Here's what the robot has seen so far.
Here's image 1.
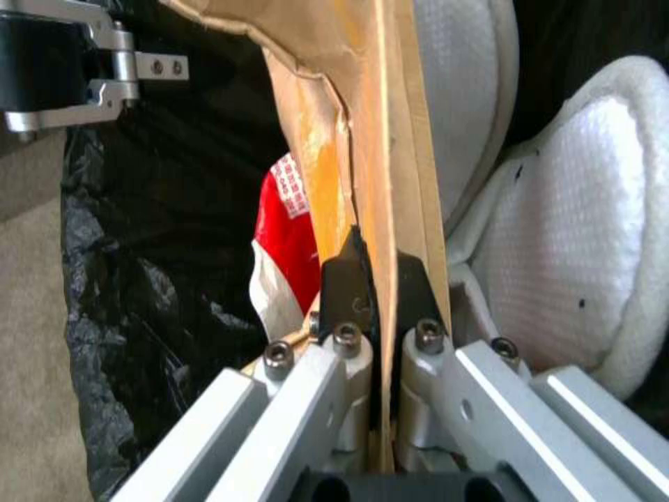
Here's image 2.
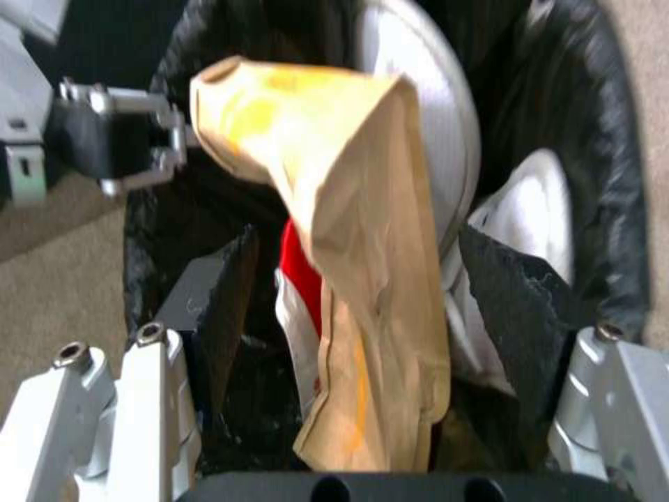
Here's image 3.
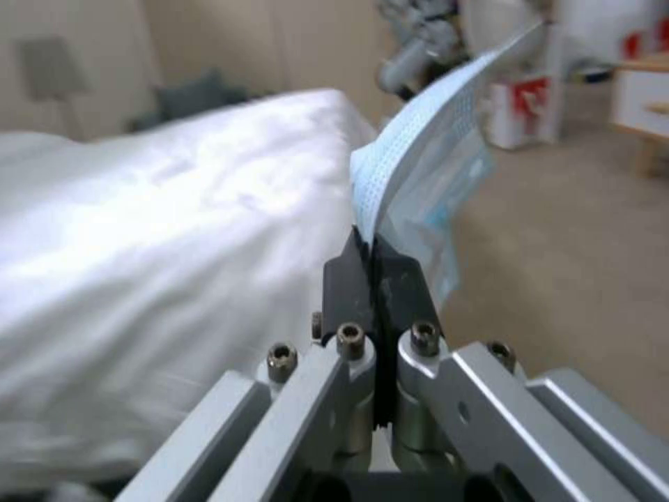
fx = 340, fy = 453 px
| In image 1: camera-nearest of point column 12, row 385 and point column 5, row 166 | point column 12, row 385 |
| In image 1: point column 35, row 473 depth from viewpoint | 477 mm |
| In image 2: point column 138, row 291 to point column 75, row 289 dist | 534 mm |
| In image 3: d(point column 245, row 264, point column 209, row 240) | 61 mm |
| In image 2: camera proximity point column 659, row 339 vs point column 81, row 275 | point column 659, row 339 |
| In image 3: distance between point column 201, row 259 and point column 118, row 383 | 144 mm |
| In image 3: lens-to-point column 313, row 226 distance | 408 mm |
